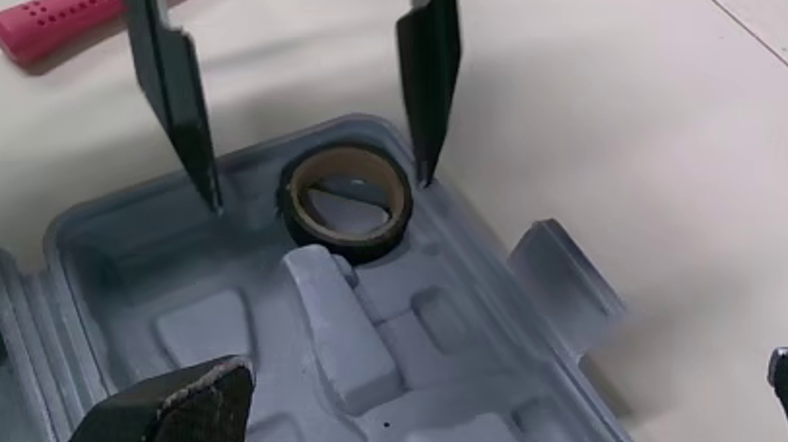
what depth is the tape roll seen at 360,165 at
Measured from the camera, the tape roll seen at 360,165 is 259 mm away.
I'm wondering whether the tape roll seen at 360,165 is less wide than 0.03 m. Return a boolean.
False
